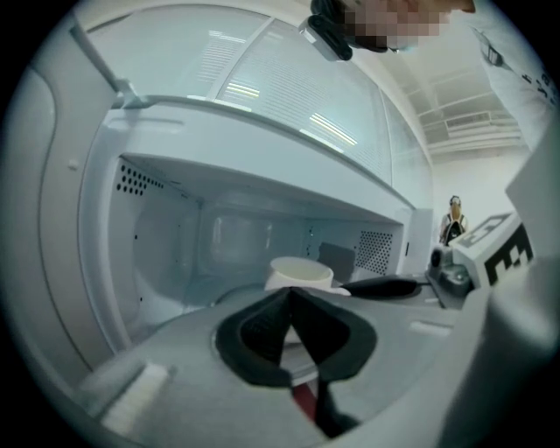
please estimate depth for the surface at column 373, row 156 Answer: 69.4 cm
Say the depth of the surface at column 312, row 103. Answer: 46.4 cm
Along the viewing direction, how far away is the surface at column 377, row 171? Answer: 71.8 cm
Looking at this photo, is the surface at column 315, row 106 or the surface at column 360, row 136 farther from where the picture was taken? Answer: The surface at column 360, row 136
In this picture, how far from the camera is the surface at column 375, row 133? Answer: 72.4 cm
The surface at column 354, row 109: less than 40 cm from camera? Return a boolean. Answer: False
